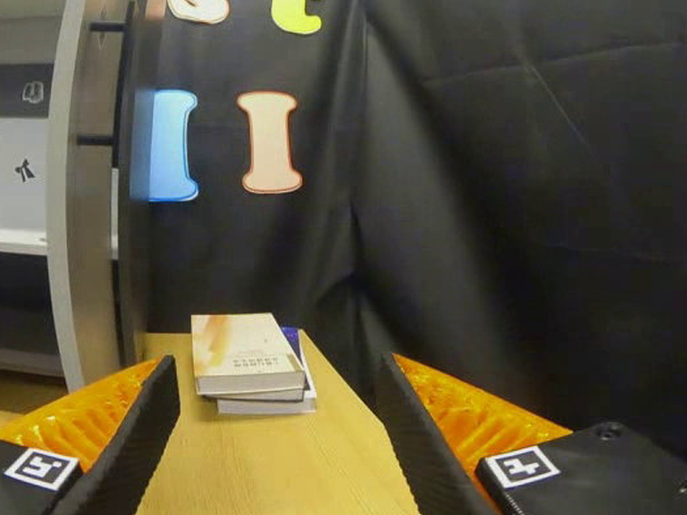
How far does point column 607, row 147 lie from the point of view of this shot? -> 597 mm
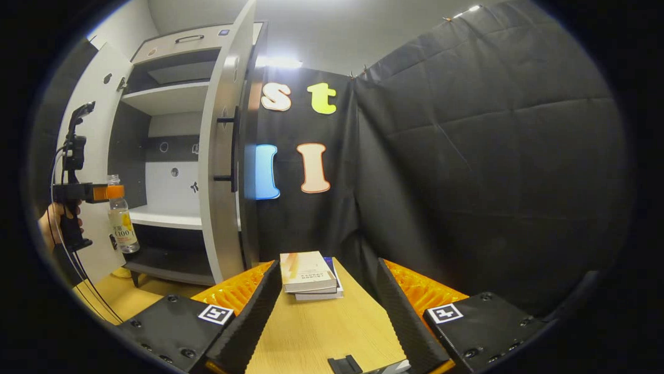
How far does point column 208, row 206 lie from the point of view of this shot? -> 232 mm
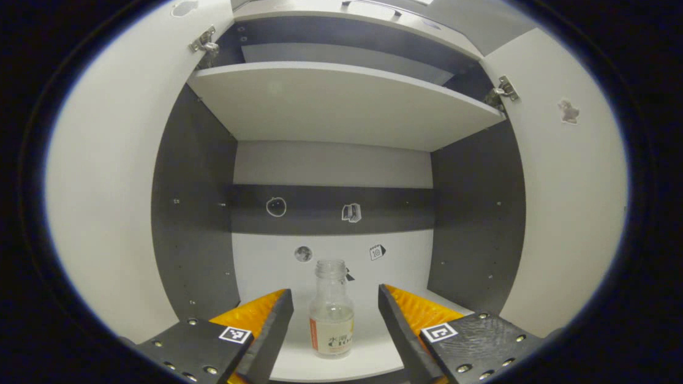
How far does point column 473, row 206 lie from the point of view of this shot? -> 356 mm
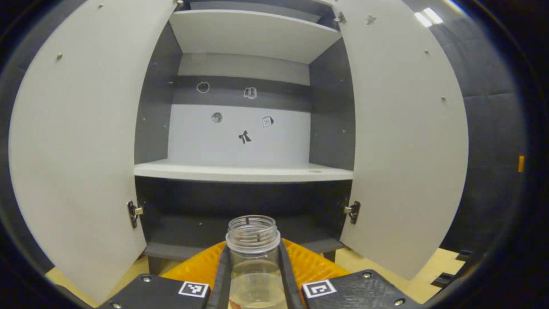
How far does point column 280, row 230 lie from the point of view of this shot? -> 492 mm
